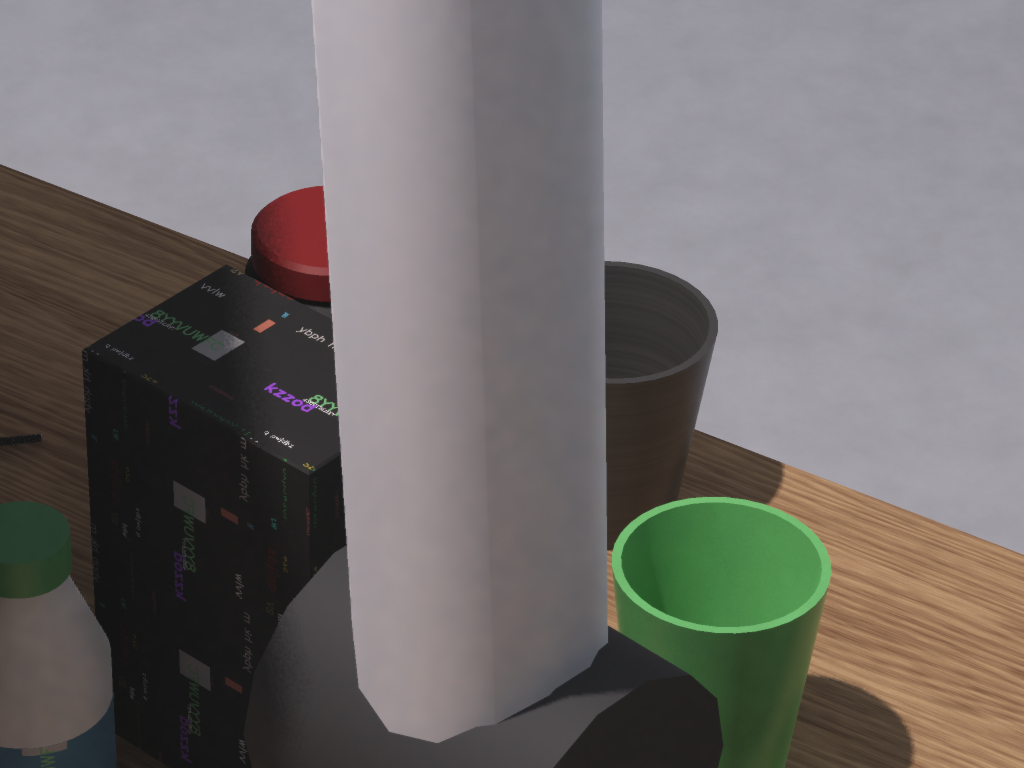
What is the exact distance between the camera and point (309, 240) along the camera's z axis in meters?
1.353

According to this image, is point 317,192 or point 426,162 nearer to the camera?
point 426,162

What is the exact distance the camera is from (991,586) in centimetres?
136.1

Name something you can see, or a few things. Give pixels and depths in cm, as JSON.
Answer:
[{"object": "bolt", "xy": [21, 439], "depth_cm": 141.1}]

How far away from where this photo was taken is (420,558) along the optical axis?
3.338 ft

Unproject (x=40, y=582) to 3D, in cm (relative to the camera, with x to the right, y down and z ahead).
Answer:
(-13.8, 5.8, 111.8)

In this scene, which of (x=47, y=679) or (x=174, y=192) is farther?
(x=174, y=192)

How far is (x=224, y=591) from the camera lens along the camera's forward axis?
1.204 meters

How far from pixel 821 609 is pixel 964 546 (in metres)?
0.177

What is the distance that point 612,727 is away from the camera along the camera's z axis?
105.3 centimetres

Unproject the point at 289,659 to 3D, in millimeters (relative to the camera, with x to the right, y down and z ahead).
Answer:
(-63, 78, 1089)

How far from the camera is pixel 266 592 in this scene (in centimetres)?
118.9

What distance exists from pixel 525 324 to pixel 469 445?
0.130 feet

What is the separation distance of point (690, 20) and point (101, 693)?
2.027 meters

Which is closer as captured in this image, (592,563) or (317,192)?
(592,563)

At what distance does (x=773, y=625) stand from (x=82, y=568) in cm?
28.5

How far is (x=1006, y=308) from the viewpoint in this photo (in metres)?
2.791

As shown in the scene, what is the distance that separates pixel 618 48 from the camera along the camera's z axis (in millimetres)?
3079
